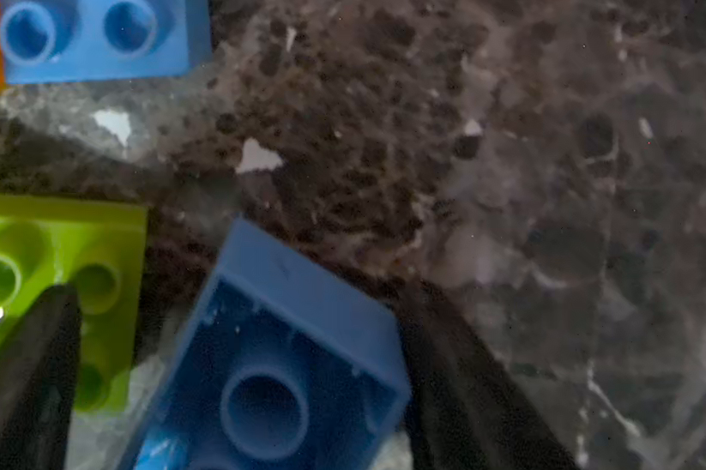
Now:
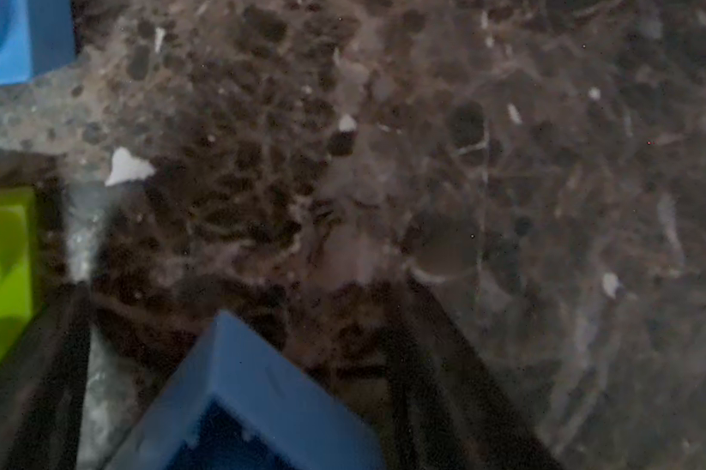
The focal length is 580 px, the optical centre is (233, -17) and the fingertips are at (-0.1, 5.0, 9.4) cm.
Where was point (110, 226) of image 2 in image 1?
[239, 211]
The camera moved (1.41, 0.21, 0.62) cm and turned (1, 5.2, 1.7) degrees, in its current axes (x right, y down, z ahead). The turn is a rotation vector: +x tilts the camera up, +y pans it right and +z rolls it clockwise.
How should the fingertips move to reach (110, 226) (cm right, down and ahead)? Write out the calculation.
Match in image 1: (239, 211)
Lens distortion: small
With the camera's turn undone = (239, 211) rotated by (-1, -5.2, -1.7) degrees = (193, 224)
Disparity in x = 193 - 110 = 83 px
Pixels from centre = 193 - 233 = -40 px
Depth = (focal length * move right - pixels from centre * move ahead) / disparity = (580 * 1.41 - (-40) * 0.62) / 83 = (817.8 - (-24.8)) / 83 = 842.6 / 83 = 10.2 cm
Right of the camera ≈ -2.2 cm
Down from the camera ≈ 4.0 cm
From the fingertips = (right, down, depth) - fingertips = (-2.2, 4.0, 10.2) - (-0.1, 5.0, 9.4) = (-2.1, -1.0, 0.8) cm
Would the fingertips close on that exact spot? maybe
